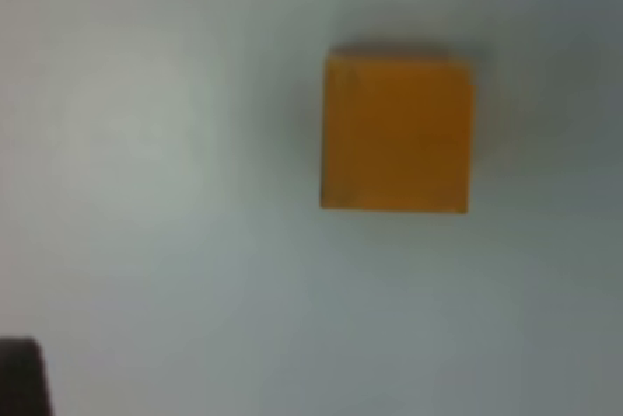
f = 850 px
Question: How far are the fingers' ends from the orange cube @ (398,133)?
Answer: 11 centimetres

